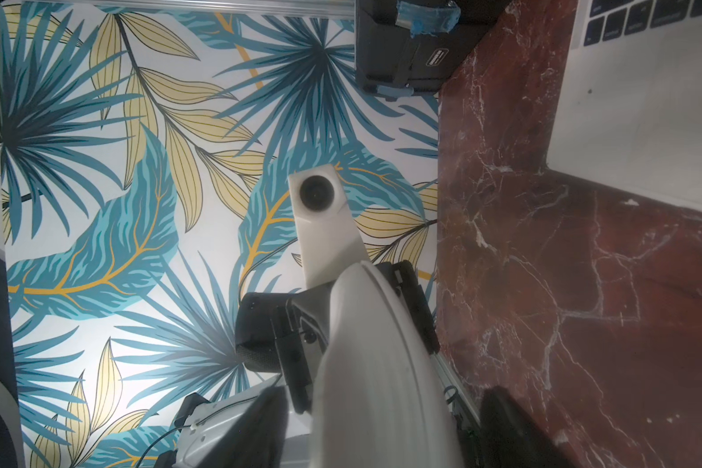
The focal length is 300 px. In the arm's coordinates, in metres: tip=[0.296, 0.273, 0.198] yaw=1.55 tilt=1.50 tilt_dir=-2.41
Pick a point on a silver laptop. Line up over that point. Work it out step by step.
Silver laptop: pixel (687, 116)
Going straight down, the gripper lands: right of the image
Gap right in the image: about -0.014 m
Gap up in the image: about 0.132 m
Image right, in the arm's axes = (cos(yaw), sin(yaw)) = (cos(1.55), sin(1.55)) = (0.021, 1.000)
Image up, in the arm's axes = (-sin(yaw), cos(yaw)) = (-1.000, 0.021)
Move = gap right * image right + gap up * image up = -0.014 * (0.021, 1.000) + 0.132 * (-1.000, 0.021) = (-0.132, -0.011) m
New position = tip + move = (0.296, 0.273) + (-0.132, -0.011) = (0.164, 0.262) m
Distance to move = sqrt((-0.132)^2 + (-0.011)^2) = 0.132 m
Lined up to begin with (within 0.02 m)? 0.132 >= 0.02, so no
